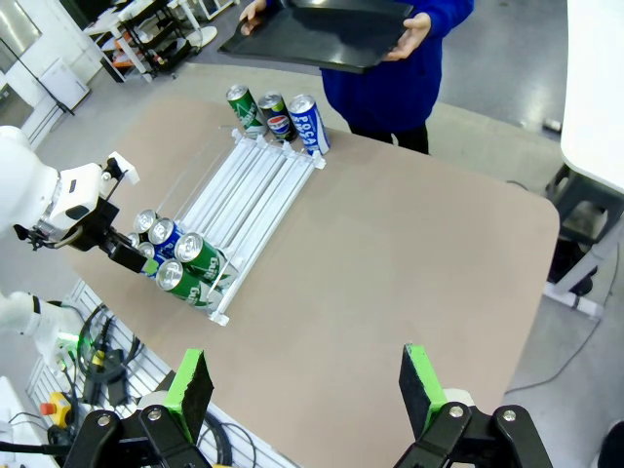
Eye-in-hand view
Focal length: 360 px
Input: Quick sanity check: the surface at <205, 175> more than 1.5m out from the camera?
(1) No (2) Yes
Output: (1)
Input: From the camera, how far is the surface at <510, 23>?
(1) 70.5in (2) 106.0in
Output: (1)
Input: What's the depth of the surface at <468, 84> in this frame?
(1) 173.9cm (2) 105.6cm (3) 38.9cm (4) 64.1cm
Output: (1)
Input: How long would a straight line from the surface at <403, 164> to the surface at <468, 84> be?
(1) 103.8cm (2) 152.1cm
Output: (2)
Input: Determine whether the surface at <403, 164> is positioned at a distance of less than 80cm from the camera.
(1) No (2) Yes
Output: (2)
